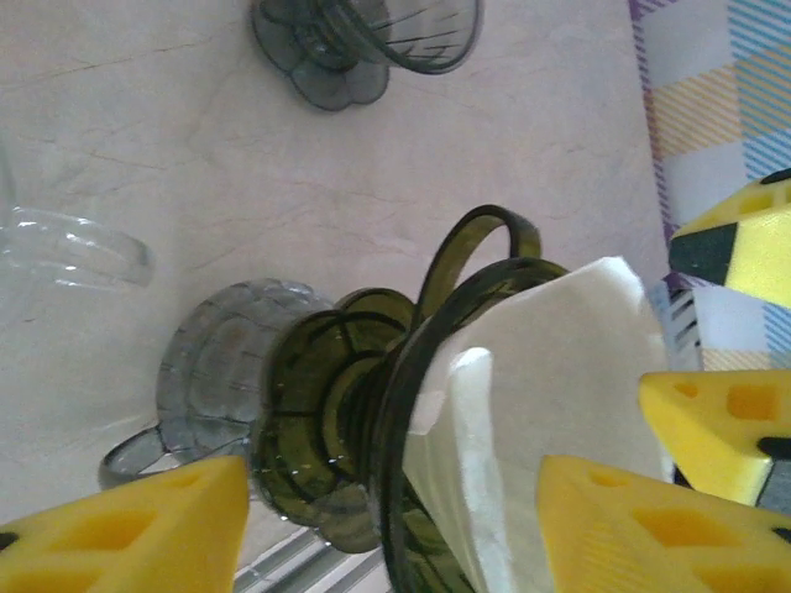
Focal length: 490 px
Operator: If a robot misplaced the filter onto the green dripper's location, which direction in the image fixes it, right or left?
Robot: Right.
Operator: A tool is carried from the filter straight over to the green dripper. Does it head right or left in the picture?
Robot: Left.
